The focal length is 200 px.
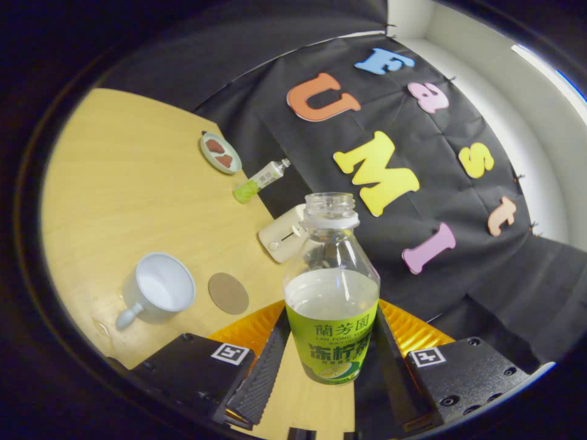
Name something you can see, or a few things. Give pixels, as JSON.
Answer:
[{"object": "cup", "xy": [158, 289]}]

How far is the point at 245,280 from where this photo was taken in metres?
0.455

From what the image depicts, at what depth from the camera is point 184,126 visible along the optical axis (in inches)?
23.56

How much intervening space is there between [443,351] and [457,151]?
3.279 feet

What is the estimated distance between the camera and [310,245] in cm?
11.3

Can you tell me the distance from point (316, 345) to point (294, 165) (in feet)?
2.579

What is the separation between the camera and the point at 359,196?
0.788 meters

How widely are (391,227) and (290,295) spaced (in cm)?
78.6

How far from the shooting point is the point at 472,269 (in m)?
0.671

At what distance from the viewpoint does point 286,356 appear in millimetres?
335

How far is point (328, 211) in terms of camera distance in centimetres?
10.7

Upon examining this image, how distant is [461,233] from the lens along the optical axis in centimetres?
68.4

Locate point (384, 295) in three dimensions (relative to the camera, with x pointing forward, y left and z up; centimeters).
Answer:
(80.1, -41.9, -41.8)

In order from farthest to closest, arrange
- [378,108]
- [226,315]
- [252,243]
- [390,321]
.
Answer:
[378,108] → [252,243] → [226,315] → [390,321]

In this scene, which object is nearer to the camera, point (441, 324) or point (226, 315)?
point (226, 315)

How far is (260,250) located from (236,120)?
699mm

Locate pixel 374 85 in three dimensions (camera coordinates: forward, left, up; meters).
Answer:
(0.690, -0.345, 0.775)

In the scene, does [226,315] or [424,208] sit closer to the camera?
[226,315]
